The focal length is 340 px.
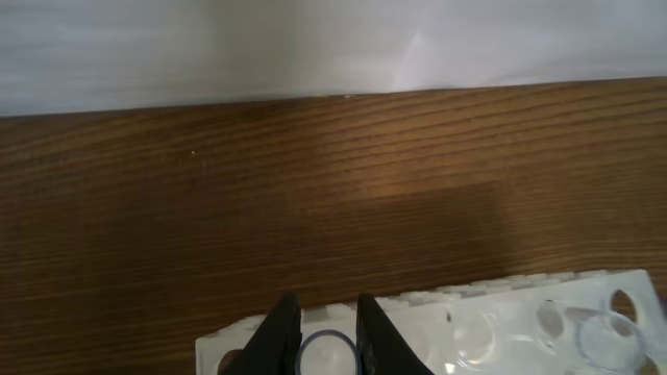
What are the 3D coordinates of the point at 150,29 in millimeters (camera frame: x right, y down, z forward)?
(-96, -87, 183)

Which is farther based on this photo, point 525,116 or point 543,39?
point 525,116

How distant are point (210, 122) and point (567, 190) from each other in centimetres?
26.1

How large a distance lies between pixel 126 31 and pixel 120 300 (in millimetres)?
156

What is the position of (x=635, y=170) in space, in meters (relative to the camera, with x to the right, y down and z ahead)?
(0.230, -0.014, 0.249)

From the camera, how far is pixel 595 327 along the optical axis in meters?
0.12

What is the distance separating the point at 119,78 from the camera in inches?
8.47

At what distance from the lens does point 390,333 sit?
0.07m

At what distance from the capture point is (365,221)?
0.23 m

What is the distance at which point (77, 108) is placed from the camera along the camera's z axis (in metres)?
0.24

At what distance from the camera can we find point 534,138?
25.2 cm

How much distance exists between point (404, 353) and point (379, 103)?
0.695 ft

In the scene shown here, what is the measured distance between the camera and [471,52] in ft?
0.73

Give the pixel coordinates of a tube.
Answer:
(328, 349)

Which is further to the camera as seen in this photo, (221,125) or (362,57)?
(221,125)

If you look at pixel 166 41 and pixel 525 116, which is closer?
pixel 166 41

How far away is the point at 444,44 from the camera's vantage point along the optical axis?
21.3 cm

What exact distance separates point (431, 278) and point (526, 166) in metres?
0.11
